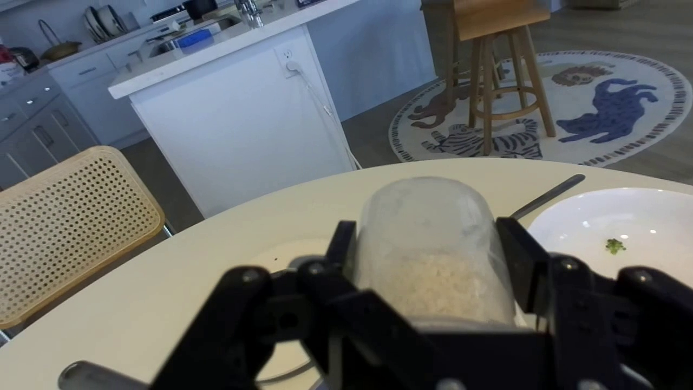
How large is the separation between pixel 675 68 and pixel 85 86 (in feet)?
14.358

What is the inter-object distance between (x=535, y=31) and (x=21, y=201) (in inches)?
139.12

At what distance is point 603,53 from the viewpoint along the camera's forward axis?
8.250ft

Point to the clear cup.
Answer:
[425,211]

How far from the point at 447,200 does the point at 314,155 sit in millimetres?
1445

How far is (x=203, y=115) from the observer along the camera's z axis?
1400 millimetres

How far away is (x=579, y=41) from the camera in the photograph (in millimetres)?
2805

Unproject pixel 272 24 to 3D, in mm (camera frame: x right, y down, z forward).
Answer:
(-262, -584, 1352)

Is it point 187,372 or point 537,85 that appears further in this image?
point 537,85

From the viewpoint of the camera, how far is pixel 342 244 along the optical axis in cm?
14.0

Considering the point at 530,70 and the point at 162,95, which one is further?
the point at 530,70

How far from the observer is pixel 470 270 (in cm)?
13.4

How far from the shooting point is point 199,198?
1.532 meters

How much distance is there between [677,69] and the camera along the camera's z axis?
2.092 m

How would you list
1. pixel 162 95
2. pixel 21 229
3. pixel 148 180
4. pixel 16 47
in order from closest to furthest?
pixel 21 229
pixel 162 95
pixel 148 180
pixel 16 47

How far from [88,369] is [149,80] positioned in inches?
47.10

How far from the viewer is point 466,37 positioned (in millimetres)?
1771

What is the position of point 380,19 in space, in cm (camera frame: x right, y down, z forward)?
(22.0, -124.1, 279.4)
